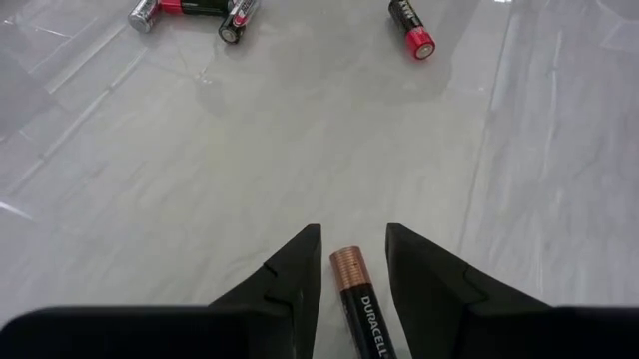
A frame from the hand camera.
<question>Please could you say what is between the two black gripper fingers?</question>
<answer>A Duracell battery</answer>
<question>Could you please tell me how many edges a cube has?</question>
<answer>A cube has twelve edges.</answer>
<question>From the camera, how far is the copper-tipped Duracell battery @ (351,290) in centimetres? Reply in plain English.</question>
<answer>The distance between the lens and the copper-tipped Duracell battery @ (351,290) is 13.0 cm.</answer>
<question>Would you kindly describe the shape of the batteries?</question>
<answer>They are slim cylinders.</answer>
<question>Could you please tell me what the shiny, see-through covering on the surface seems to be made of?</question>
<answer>Clear plastic</answer>
